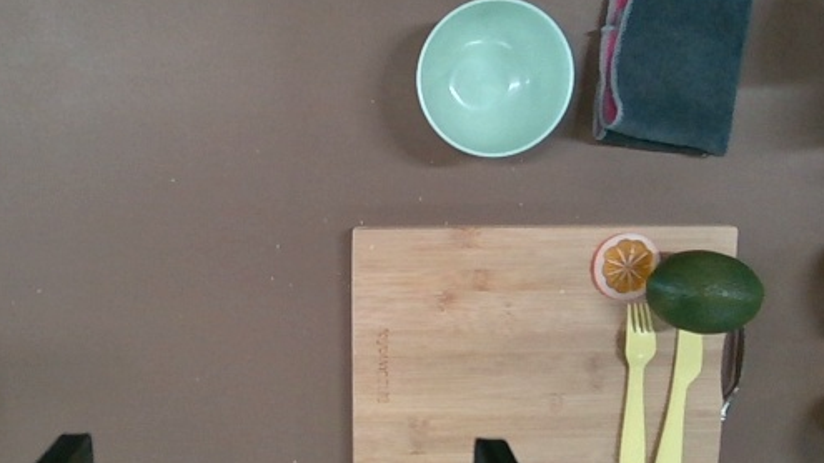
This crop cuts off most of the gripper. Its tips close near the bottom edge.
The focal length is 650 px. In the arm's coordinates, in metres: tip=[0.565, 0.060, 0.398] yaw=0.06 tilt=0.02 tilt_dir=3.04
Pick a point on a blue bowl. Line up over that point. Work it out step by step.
Blue bowl: pixel (496, 74)
Where the gripper would land: (325, 236)
Offset right in the picture: about 0.141 m
Offset up in the picture: about 0.136 m
Picture right, in the arm's axes = (cos(yaw), sin(yaw)) = (cos(0.06), sin(0.06)) = (0.998, 0.060)
Picture up, in the arm's axes = (-sin(yaw), cos(yaw)) = (-0.060, 0.998)
Move = offset right * picture right + offset up * picture up = 0.141 * (0.998, 0.060) + 0.136 * (-0.060, 0.998) = (0.133, 0.144) m
Goal = tip + move = (0.565, 0.060) + (0.133, 0.144) = (0.698, 0.204) m
Length of the move = sqrt(0.133^2 + 0.144^2) = 0.196 m
Lined up to begin with (within 0.02 m)? 0.196 >= 0.02, so no
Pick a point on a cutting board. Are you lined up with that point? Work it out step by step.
Cutting board: pixel (488, 337)
Where the gripper would land: (325, 236)
Offset right in the picture: about 0.140 m
Offset up in the picture: about -0.088 m
Picture right, in the arm's axes = (cos(yaw), sin(yaw)) = (cos(0.06), sin(0.06)) = (0.998, 0.060)
Picture up, in the arm's axes = (-sin(yaw), cos(yaw)) = (-0.060, 0.998)
Move = offset right * picture right + offset up * picture up = 0.140 * (0.998, 0.060) + (-0.088) * (-0.060, 0.998) = (0.145, -0.079) m
Goal = tip + move = (0.565, 0.060) + (0.145, -0.079) = (0.710, -0.019) m
Length of the move = sqrt(0.145^2 + (-0.079)^2) = 0.165 m
Lined up (within 0.02 m)? 0.165 >= 0.02, so no
